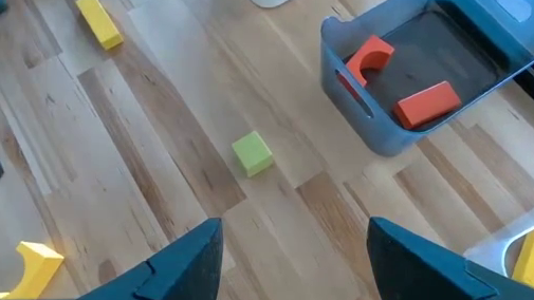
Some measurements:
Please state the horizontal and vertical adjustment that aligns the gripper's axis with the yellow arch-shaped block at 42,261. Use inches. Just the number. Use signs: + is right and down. (-8.4, 5.0)
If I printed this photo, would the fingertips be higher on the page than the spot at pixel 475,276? yes
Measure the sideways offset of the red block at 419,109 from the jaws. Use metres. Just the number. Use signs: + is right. 0.148
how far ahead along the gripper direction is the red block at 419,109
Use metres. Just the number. 0.264
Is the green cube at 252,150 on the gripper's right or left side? left
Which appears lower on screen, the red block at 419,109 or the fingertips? the fingertips
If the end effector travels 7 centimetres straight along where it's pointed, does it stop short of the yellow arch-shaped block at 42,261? yes
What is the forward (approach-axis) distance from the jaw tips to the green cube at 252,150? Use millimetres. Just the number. 224
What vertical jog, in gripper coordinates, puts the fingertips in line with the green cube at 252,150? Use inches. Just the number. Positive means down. 1.6
